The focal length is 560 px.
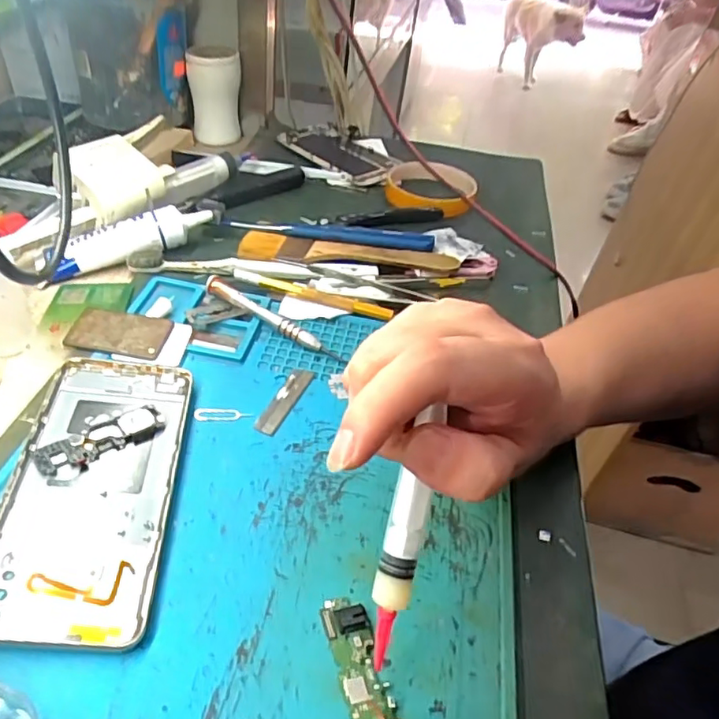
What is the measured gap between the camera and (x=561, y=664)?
0.233 meters

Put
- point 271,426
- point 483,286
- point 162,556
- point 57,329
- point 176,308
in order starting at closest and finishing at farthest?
point 162,556, point 271,426, point 57,329, point 176,308, point 483,286

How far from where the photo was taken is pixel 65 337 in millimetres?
330

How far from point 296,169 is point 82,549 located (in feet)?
1.353

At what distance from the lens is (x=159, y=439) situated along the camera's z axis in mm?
284

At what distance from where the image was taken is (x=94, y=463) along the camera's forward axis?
26.6cm

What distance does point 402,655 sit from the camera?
22.3cm

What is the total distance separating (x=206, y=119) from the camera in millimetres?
585

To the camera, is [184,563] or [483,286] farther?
[483,286]

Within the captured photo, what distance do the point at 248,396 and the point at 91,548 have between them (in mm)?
123

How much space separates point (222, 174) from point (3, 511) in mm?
354

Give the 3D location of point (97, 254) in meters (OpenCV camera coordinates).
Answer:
(-0.196, -0.078, 0.402)

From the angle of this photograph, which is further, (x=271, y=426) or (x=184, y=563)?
(x=271, y=426)

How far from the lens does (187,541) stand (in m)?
0.245

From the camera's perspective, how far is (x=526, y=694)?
0.730 ft

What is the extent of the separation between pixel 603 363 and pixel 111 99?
49.8 cm

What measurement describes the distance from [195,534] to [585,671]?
0.173 meters

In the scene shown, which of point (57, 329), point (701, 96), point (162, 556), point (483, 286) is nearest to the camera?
point (162, 556)

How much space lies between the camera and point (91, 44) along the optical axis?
509 millimetres

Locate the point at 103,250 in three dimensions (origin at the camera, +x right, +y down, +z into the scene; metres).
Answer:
(-0.191, -0.081, 0.403)

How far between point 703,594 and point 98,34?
1312mm

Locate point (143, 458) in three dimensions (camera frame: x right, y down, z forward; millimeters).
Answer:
(-112, 51, 275)

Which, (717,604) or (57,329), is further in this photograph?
(717,604)
